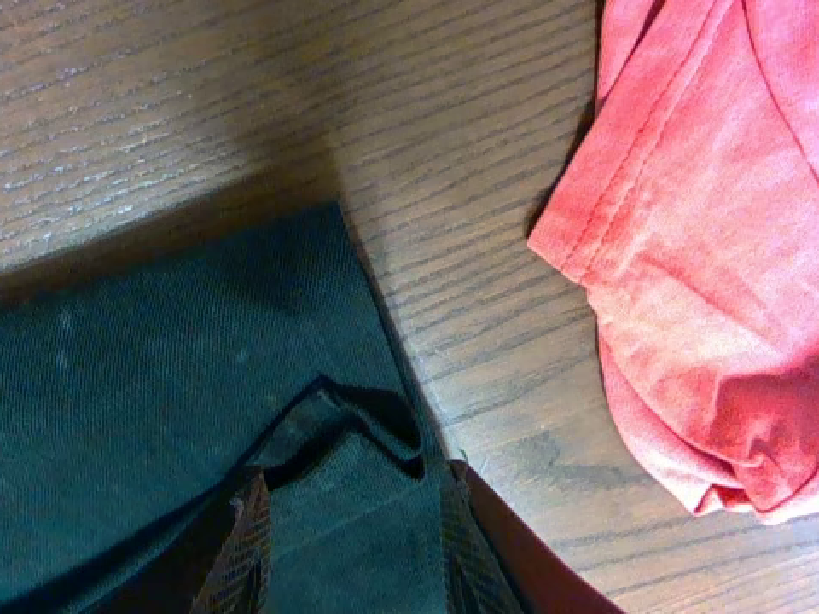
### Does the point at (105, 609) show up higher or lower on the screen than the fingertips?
In the photo, the point at (105, 609) appears lower than the fingertips.

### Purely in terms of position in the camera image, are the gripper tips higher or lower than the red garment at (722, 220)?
In the camera image, the gripper tips appear lower than the red garment at (722, 220).

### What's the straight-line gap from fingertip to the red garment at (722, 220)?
Around 14.3 cm, I'd say.

